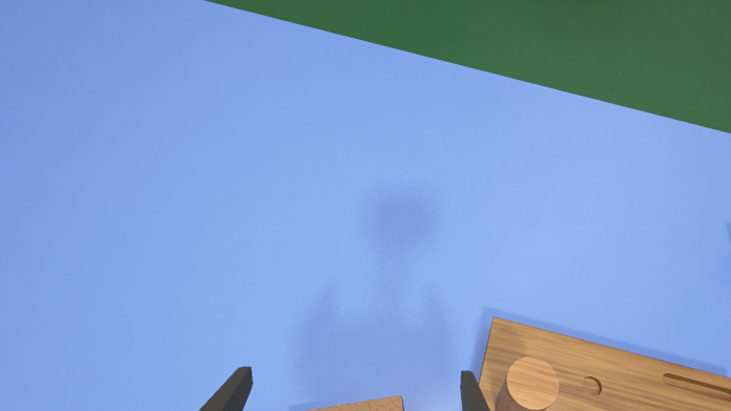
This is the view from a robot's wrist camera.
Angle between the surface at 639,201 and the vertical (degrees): 90
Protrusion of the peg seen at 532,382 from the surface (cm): 6.7
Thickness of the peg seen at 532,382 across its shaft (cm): 2.5
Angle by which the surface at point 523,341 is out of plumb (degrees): 90
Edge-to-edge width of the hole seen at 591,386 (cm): 1.2
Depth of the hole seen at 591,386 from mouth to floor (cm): 0.6
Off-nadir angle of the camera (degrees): 33
